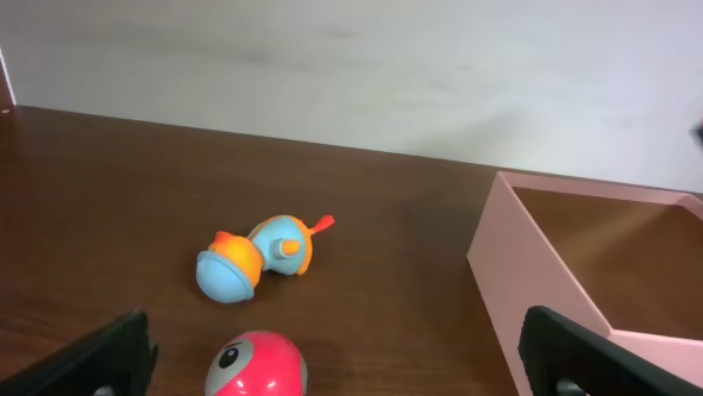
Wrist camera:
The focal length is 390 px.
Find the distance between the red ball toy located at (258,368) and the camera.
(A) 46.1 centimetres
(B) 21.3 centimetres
(B)
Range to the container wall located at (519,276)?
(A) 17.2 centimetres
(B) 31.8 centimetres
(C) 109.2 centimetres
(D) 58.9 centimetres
(B)
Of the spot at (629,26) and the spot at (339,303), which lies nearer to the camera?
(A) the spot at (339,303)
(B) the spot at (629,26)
(A)
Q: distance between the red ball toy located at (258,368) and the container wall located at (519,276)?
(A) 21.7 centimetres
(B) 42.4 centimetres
(A)
